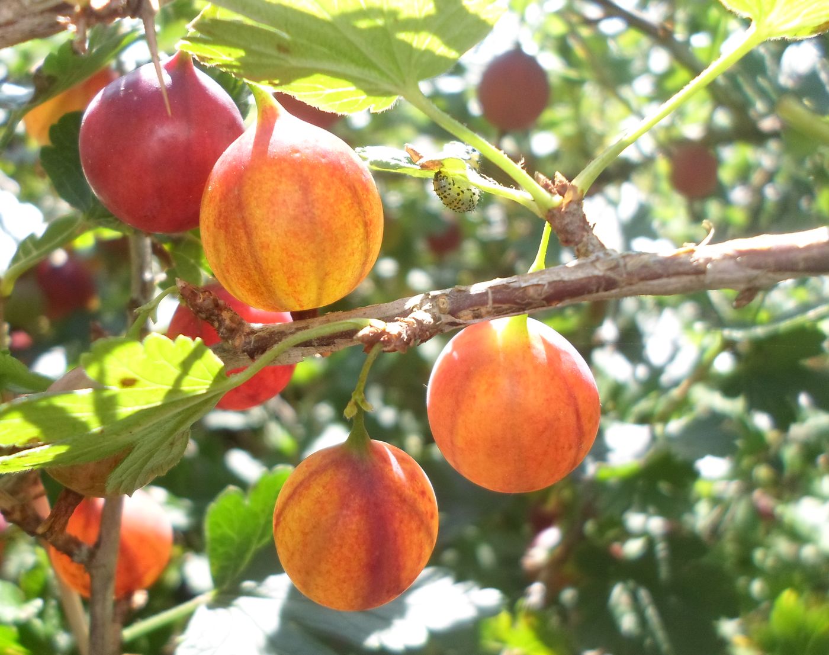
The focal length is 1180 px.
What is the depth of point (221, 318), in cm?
12.4
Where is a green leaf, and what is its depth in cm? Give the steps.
Location: (241, 526)
Edges: (213, 583), (277, 466)
Size in the image = √((277 - 213)² + (583 - 466)²) = 133 px
Actual size ≈ 1.9 cm
Distance = focal length × actual size / size in the image = 1180 × 1.9 / 133 = 16.9 cm
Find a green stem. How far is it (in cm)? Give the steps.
Location: (667, 109)
Edges: (574, 185), (758, 34)
Size in the image = √((758 - 574)² + (185 - 34)²) = 238 px
Actual size ≈ 2.6 cm
Distance = focal length × actual size / size in the image = 1180 × 2.6 / 238 = 12.9 cm
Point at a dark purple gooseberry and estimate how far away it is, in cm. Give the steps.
Location: (157, 143)
Edges: (122, 220), (192, 62)
Size in the image = √((192 - 122)² + (220 - 62)²) = 173 px
Actual size ≈ 1.9 cm
Distance = focal length × actual size / size in the image = 1180 × 1.9 / 173 = 13.0 cm
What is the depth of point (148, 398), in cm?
11.5
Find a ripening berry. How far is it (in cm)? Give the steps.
Location: (131, 549)
Edges: (53, 564), (171, 529)
Size in the image = √((171 - 53)² + (564 - 529)²) = 123 px
Actual size ≈ 1.7 cm
Distance = focal length × actual size / size in the image = 1180 × 1.7 / 123 = 16.3 cm
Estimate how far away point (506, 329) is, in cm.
13.0
